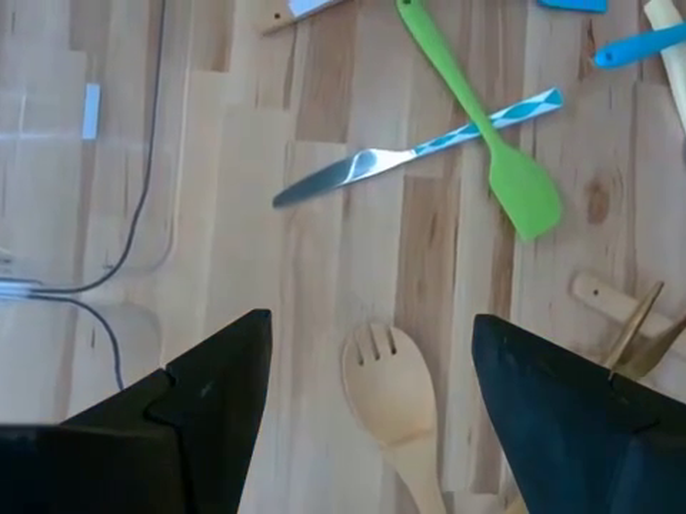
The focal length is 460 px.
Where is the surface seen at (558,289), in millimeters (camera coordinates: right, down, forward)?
(162, 24, 351)

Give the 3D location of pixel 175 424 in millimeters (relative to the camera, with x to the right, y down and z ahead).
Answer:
(-22, 22, 60)

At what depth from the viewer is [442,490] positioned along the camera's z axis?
1.100 feet

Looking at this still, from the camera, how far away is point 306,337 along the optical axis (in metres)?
0.332

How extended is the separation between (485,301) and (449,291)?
0.028 meters

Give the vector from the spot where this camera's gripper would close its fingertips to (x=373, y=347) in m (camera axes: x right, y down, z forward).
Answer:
(0.014, 0.046, 0.227)

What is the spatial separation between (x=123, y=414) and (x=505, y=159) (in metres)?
0.326

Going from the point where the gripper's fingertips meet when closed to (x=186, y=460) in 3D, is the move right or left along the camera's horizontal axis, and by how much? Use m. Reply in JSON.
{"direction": "left", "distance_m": 0.027}

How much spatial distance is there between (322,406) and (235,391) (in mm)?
273

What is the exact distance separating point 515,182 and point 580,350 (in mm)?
137

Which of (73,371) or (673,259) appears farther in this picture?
(673,259)

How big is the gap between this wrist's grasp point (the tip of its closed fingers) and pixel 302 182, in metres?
0.242

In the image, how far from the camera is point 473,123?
345mm

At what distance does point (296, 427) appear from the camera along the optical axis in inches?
12.92

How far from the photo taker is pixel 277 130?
0.337 metres

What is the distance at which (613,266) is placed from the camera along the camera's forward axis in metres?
0.356

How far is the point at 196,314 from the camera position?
0.325 meters

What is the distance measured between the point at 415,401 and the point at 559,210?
0.570 feet

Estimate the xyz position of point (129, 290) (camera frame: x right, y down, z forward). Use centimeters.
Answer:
(-15.0, 2.4, 32.2)

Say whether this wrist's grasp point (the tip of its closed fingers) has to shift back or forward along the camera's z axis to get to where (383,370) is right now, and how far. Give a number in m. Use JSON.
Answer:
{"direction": "forward", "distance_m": 0.226}

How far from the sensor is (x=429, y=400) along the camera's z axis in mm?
335

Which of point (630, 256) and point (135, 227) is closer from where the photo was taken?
point (135, 227)

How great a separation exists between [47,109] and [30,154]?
34 mm

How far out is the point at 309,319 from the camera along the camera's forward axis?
333mm
